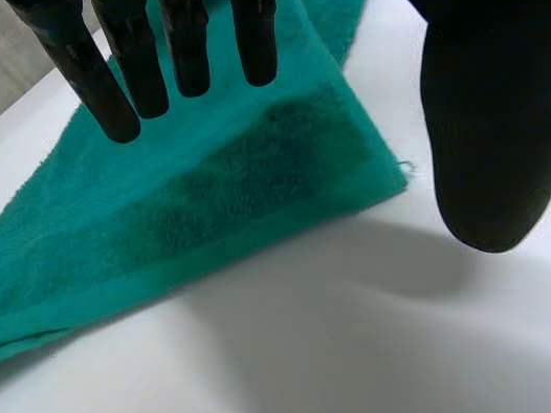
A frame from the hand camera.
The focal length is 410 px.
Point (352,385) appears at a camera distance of 16 cm.
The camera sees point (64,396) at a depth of 20 cm.
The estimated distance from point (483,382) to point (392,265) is 6 cm.
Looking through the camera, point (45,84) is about 62 cm away.
